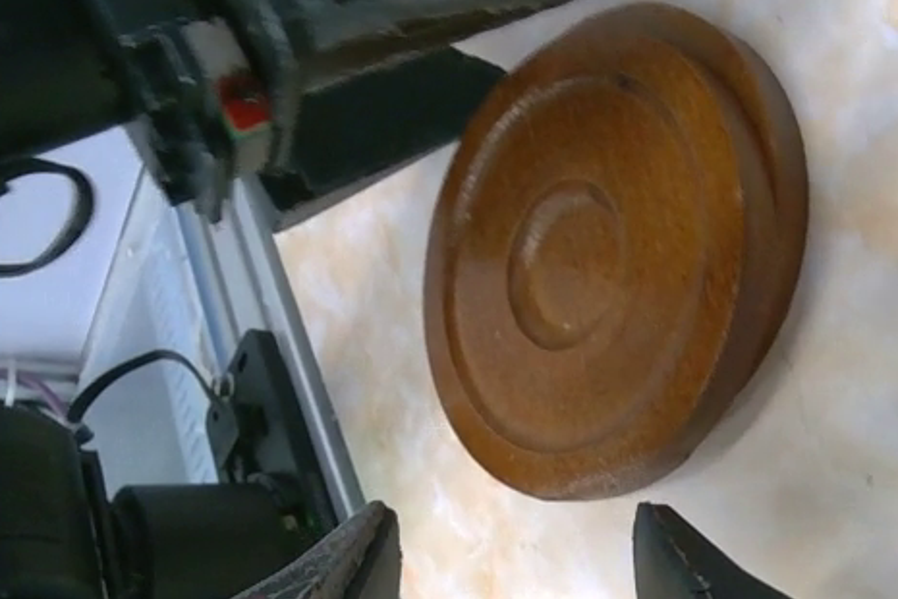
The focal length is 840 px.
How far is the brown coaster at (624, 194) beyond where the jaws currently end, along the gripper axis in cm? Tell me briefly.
Approximately 7 centimeters.

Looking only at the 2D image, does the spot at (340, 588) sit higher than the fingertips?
No.

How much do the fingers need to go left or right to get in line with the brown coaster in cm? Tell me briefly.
I'd say 2 centimeters to the right.

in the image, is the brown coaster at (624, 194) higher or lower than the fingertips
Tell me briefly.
In the image, the brown coaster at (624, 194) appears higher than the fingertips.

